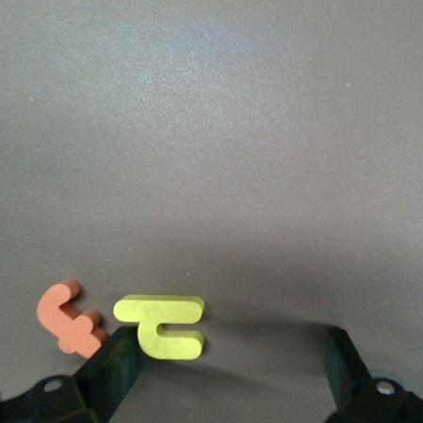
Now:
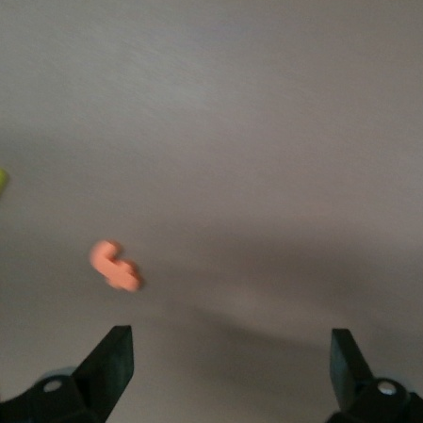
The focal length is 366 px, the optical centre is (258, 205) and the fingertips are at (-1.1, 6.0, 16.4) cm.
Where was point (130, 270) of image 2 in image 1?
[91, 325]
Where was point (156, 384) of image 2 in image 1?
out of view
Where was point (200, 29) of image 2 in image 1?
out of view
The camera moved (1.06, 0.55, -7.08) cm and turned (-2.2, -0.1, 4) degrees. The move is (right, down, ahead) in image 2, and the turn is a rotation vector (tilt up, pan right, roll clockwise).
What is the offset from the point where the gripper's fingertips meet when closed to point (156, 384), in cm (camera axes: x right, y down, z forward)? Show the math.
Same point in image 1: out of view, so can't triangulate
Depth ≈ 22.8 cm
Right of the camera ≈ -6.4 cm
Down from the camera ≈ 11.3 cm
From the fingertips = (right, down, depth) - fingertips = (-6.4, 11.3, 22.8) - (-1.1, 6.0, 16.4) = (-5.3, 5.3, 6.4) cm
Between the fingers? no
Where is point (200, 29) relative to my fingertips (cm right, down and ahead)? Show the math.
Same point in image 1: out of view, so can't triangulate
Depth ≈ 20.6 cm
Right of the camera = (x - centre x) × depth / focal length = (200 - 258) × 20.6 / 366 = -3.3 cm
Down from the camera = (y - centre y) × depth / focal length = (29 - 205) × 20.6 / 366 = -9.9 cm
From the fingertips = (right, down, depth) - fingertips = (-3.3, -9.9, 20.6) - (-1.1, 6.0, 16.4) = (-2.2, -15.9, 4.2) cm
Between the fingers? no
